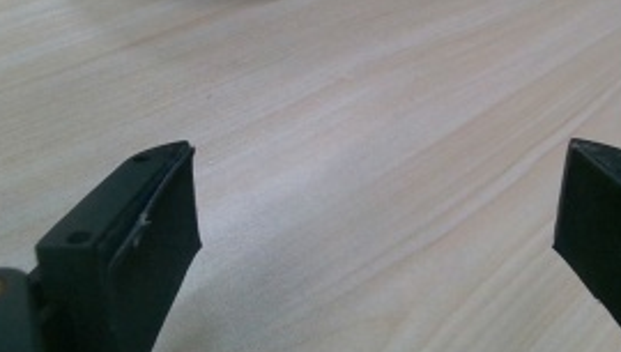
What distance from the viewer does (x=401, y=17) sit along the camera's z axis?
20.3 centimetres

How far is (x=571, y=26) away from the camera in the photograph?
0.225 meters

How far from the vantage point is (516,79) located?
201mm

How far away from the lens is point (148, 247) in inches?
3.08

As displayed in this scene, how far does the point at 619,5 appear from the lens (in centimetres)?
24.0

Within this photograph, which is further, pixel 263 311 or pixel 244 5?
pixel 244 5

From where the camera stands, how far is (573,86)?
206 mm

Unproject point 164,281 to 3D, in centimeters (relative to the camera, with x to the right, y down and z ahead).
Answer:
(-2.4, 1.7, 8.4)

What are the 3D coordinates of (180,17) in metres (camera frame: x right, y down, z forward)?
(-0.047, -0.057, 0.178)

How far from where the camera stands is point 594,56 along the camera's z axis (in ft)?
0.717

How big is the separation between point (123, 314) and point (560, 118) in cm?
18.3

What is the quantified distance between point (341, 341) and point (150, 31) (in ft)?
0.393

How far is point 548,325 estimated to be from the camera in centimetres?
15.6

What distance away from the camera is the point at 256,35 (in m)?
0.182

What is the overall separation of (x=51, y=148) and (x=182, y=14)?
6.6 cm

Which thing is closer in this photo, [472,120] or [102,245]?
[102,245]

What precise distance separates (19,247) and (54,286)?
3.18 inches

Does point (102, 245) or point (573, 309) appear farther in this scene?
point (573, 309)

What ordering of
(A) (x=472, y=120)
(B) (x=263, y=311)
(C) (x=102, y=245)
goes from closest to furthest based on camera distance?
(C) (x=102, y=245) → (B) (x=263, y=311) → (A) (x=472, y=120)

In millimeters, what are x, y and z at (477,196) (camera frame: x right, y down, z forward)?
(58, 7, 171)

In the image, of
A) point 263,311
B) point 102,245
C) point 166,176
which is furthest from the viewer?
point 263,311
